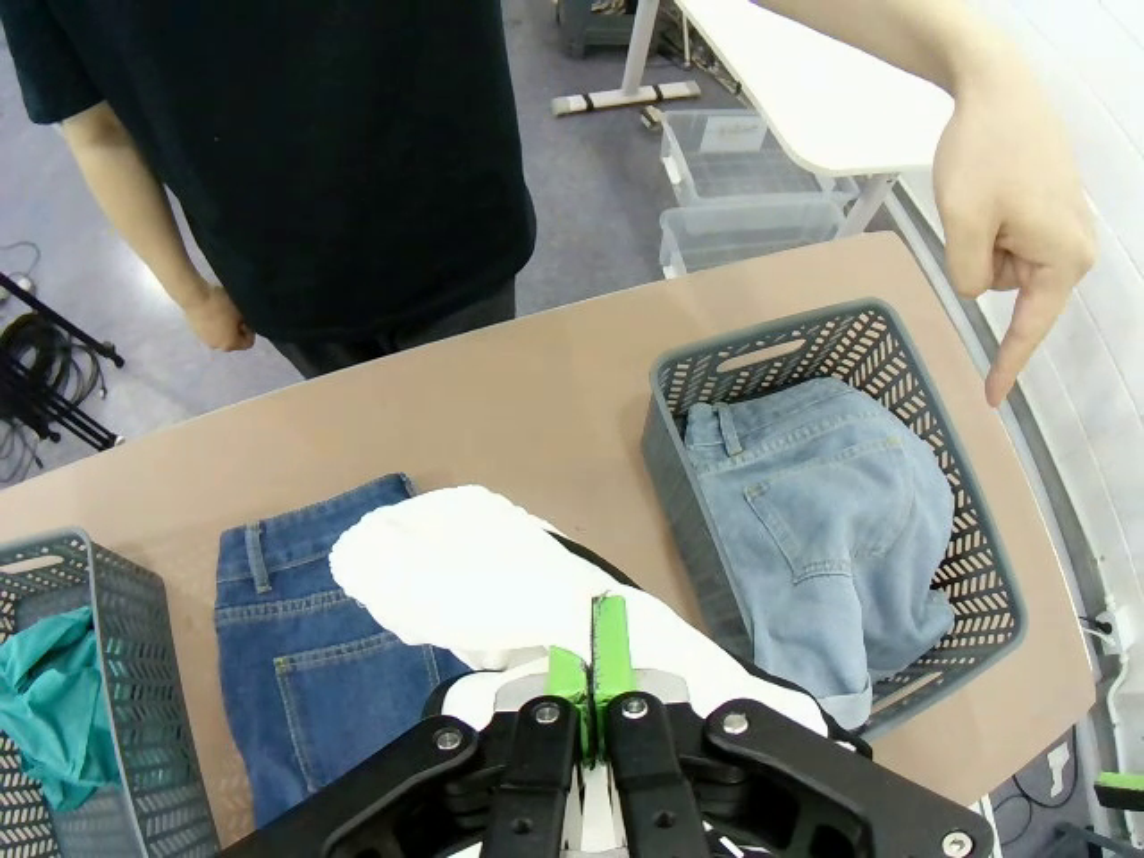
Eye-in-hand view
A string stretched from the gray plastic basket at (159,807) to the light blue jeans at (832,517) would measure 528 mm.
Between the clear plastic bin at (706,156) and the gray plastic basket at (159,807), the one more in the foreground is the gray plastic basket.
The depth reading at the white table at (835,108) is 756 mm.
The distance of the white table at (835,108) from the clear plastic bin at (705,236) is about 823 mm.
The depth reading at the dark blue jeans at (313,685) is 448 mm.
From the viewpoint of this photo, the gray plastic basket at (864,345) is 518 mm away.
